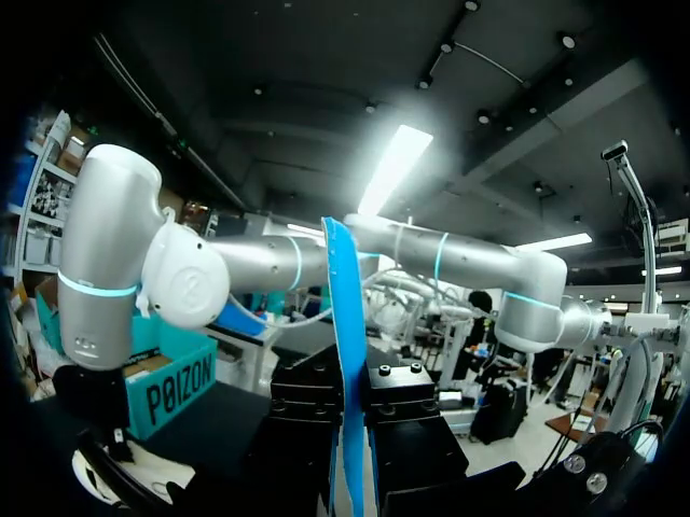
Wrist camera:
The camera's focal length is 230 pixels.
The camera is separated from the point at 251,361 by 1.19 meters.
Of the point at 368,115 and the point at 319,207, the lower depth value goes to the point at 368,115.
Of the point at 267,136 and the point at 291,200, the more remote from the camera is the point at 291,200.
The point at 471,434 sits 1.42 meters from the camera.
In this image, the depth of the point at 422,116 is roughly 1.76 meters.
